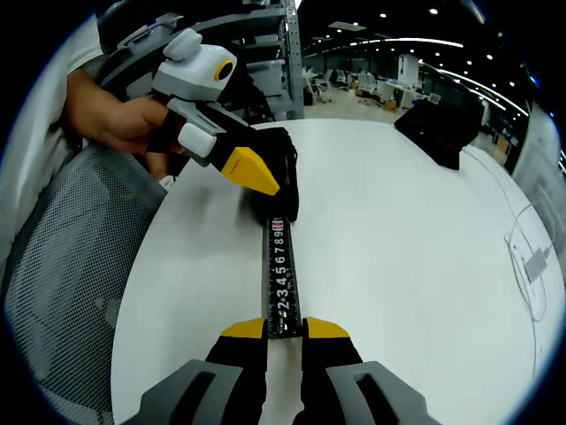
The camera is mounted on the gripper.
<question>Would the tape measure go between two walls 4 centimeters apart? Reply YES or NO.</question>
<answer>YES</answer>
<question>how far away is the tape measure from the camera in this shot
A rough figure will do. Reply in plain English.</question>
<answer>Measured from the camera, the tape measure is 12 centimeters away.</answer>
